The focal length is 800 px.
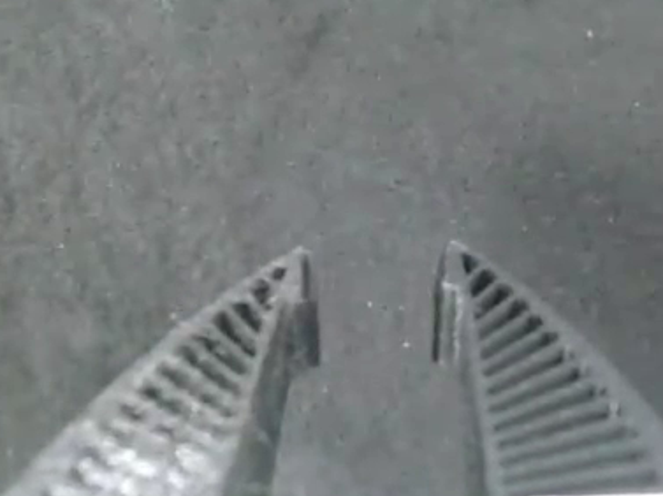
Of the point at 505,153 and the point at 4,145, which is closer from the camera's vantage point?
the point at 505,153

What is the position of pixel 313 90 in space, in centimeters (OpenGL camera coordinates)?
(-0.4, 3.9, -19.4)

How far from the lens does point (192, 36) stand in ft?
0.67

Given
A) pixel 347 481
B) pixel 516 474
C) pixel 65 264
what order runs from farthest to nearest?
pixel 65 264 → pixel 347 481 → pixel 516 474

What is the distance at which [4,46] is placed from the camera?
21.6 centimetres

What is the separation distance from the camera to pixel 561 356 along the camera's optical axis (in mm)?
106

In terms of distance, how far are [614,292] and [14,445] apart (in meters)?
0.14

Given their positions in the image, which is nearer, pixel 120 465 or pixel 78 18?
pixel 120 465

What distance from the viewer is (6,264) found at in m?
0.20

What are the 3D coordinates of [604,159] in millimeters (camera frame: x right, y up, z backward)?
(62, 20, -177)

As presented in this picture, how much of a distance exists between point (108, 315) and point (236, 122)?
5.5 centimetres

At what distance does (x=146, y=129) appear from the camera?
0.664 feet

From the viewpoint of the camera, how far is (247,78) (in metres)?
0.20

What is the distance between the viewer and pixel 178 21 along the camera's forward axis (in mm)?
206

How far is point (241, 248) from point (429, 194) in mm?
46

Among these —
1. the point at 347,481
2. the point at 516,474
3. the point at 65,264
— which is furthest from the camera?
the point at 65,264

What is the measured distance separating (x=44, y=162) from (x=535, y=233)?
12.3cm

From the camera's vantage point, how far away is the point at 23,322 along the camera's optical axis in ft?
0.66

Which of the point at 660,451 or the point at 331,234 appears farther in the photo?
the point at 331,234

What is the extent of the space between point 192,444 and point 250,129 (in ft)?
0.37

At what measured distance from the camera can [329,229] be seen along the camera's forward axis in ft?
0.61

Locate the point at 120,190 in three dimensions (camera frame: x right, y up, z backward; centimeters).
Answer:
(-5.2, 1.4, -20.1)

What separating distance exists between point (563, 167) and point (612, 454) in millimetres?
100
